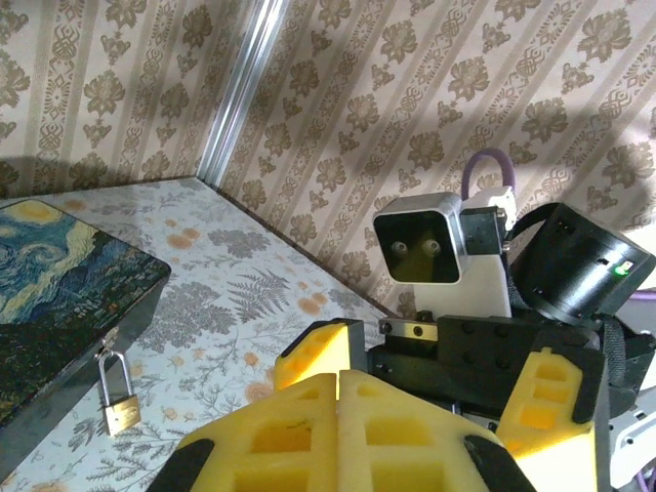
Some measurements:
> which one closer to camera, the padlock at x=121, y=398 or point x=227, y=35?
The padlock at x=121, y=398
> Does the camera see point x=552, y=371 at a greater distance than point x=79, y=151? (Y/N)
N
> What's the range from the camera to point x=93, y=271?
Around 39.7 centimeters
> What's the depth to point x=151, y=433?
Around 37.8 centimeters
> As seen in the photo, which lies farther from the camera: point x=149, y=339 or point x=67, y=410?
Point x=149, y=339
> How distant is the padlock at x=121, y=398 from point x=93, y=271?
Around 13.0 centimeters
